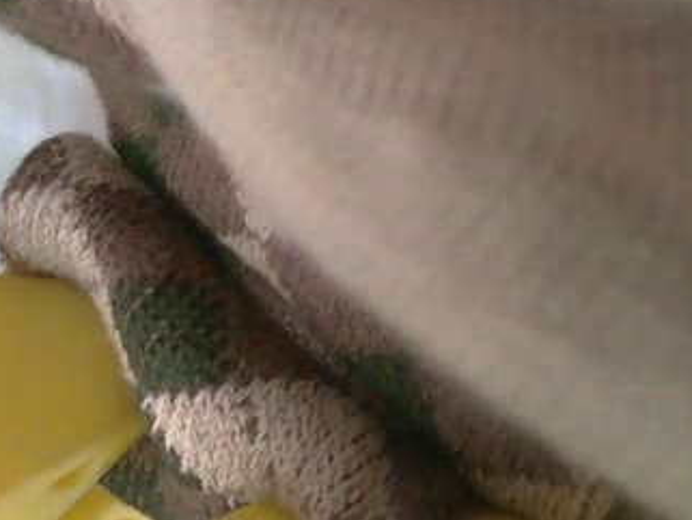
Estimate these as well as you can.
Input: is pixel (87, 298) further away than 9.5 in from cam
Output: no
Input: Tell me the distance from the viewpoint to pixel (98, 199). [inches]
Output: Depth: 3.8 in.
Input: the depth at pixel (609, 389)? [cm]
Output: Somewhere near 6.1 cm.
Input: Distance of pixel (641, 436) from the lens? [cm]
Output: I'd estimate 6.2 cm.
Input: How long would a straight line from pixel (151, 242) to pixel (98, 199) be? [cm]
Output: The distance is about 0.9 cm.
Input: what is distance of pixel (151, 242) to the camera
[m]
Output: 0.094 m from the camera.
